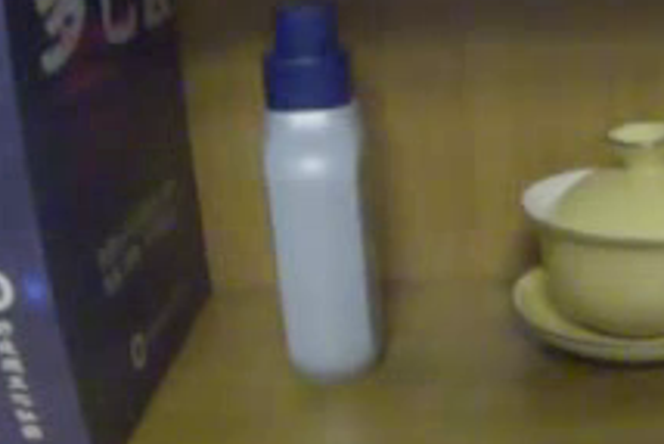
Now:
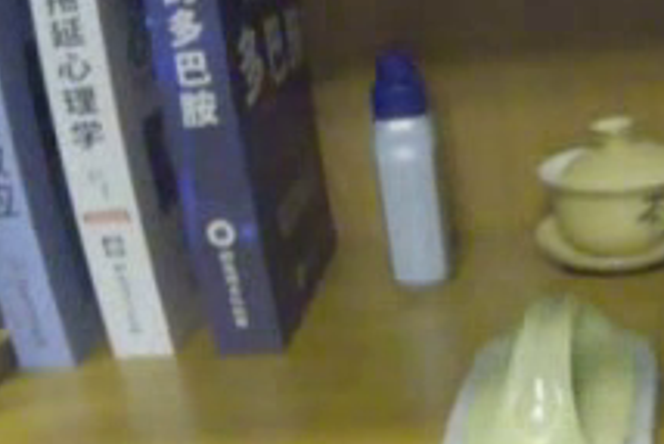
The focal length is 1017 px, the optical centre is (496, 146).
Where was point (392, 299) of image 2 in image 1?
[284, 396]
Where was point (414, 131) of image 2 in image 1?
[328, 131]
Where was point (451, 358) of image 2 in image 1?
out of view
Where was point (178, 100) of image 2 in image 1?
out of view
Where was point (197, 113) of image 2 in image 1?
out of view
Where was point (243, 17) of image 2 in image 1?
out of view
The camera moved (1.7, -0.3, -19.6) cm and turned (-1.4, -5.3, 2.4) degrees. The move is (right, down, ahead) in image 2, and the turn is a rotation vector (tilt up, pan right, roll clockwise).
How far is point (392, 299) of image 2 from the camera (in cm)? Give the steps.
In image 1: (284, 396)
Lens distortion: too large to triangulate
Depth by eye ~ 50.2 cm
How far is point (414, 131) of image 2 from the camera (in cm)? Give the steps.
In image 1: (328, 131)
Lens distortion: small
Without the rotation = (328, 131) rotated by (1.4, 5.3, -2.4) degrees = (422, 111)
Disparity in y = 111 - 131 = -20 px
Pixels from centre = 111 - 146 = -35 px
Depth = (focal length * move down - pixels from centre * move ahead) / disparity = (1017 * (-0.3) - (-35) * (-19.6)) / (-20) = (-305.1 - 686) / (-20) = -991.1 / (-20) = 49.6 cm
